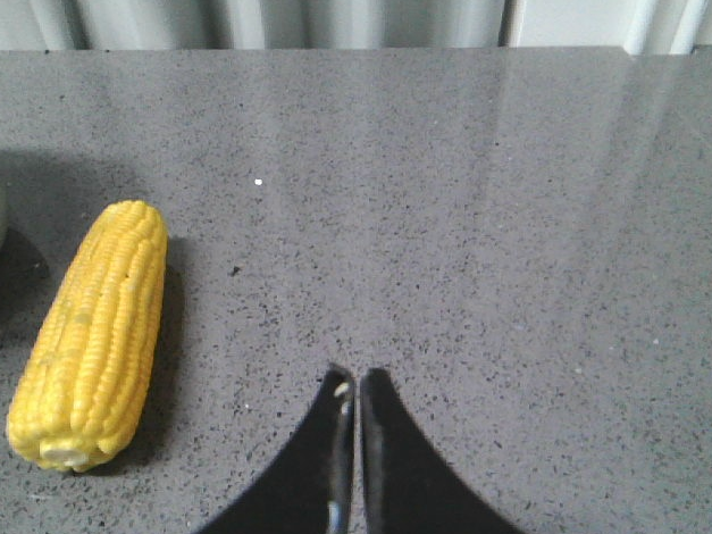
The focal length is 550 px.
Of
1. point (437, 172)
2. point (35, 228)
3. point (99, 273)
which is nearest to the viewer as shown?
point (99, 273)

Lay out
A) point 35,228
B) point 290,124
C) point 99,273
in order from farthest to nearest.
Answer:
1. point 290,124
2. point 35,228
3. point 99,273

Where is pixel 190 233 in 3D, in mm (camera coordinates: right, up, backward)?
(-109, 22, -368)

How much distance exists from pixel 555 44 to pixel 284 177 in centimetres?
37.9

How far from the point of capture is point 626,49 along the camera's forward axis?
60.2 centimetres

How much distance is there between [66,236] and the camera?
1.196 feet

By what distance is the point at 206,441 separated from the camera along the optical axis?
0.26 m

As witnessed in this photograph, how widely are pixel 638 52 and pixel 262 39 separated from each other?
403 mm

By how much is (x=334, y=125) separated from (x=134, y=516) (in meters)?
0.34

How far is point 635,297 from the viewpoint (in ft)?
1.06

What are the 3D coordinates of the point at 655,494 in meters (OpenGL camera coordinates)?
(0.127, -0.096, -0.238)

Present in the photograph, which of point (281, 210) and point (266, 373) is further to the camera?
point (281, 210)

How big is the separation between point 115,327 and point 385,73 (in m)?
0.40

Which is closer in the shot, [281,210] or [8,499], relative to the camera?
[8,499]

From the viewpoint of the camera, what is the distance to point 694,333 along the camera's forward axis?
0.30 metres

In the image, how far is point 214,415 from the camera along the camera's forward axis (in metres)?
0.27

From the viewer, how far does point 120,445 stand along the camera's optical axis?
0.773 feet

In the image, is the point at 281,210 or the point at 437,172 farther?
the point at 437,172

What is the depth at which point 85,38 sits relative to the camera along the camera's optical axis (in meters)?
0.59

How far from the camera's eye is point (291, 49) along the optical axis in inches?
23.83

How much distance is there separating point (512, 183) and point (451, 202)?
5.3 centimetres

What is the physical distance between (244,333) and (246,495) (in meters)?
0.24

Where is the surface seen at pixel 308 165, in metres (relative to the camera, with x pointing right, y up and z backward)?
(-0.037, 0.079, -0.429)
